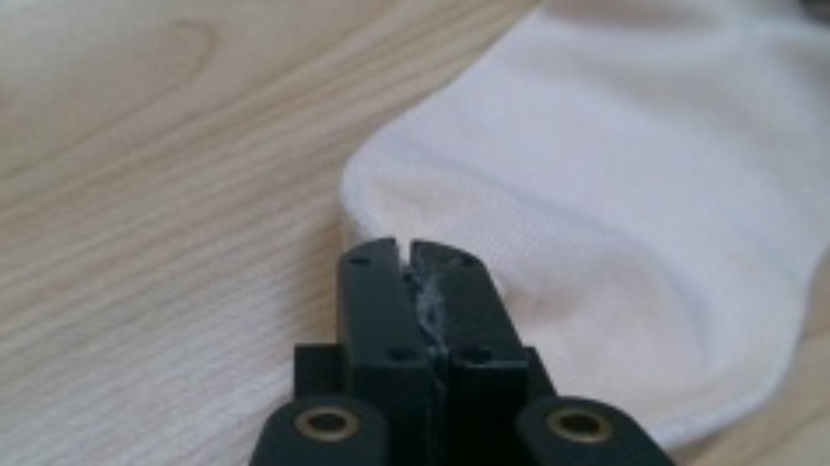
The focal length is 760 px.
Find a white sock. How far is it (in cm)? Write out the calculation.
Position in the image: (642, 155)
Opposite edges: (522, 24), (826, 250)
Apparent size = sqrt((826 - 522)^2 + (250 - 24)^2) = 379 px
Physical size ≈ 8.0 cm
Depth = focal length * physical size / apparent size = 760 * 8.0 / 379 = 16.0 cm
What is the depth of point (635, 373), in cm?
12.3
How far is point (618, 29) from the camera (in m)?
0.167
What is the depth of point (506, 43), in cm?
16.2
